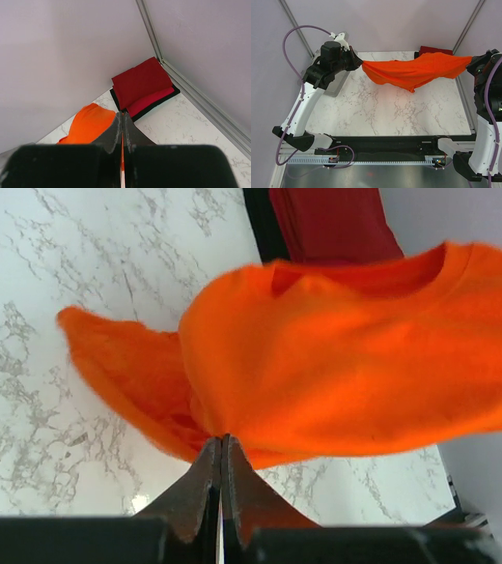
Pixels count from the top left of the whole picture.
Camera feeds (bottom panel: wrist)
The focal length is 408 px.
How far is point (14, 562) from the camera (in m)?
0.032
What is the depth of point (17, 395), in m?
0.471
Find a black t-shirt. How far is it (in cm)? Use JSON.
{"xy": [262, 219], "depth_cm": 67.5}
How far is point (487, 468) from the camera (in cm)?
77.5
